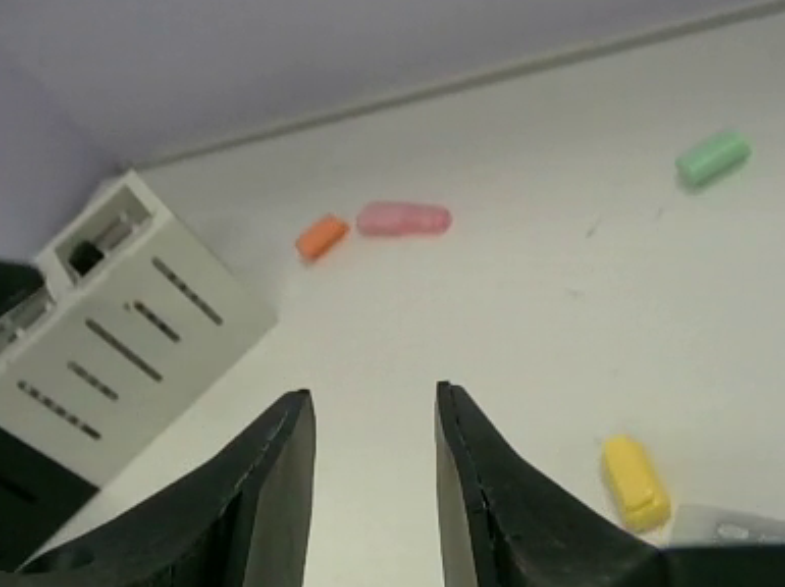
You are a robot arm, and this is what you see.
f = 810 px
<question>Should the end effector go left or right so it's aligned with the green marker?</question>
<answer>Right.</answer>
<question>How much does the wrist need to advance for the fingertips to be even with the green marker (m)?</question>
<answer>Approx. 0.307m.</answer>
